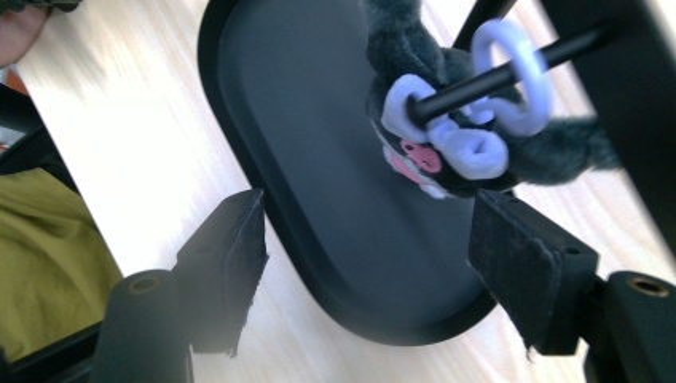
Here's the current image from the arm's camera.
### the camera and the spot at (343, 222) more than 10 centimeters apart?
Yes

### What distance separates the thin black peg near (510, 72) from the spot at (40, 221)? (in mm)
441 millimeters

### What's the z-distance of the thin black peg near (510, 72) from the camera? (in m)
0.082 meters

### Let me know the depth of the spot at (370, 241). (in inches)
10.2 inches

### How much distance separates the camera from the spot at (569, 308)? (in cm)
6.8 centimeters

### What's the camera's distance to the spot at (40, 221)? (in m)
0.351 meters

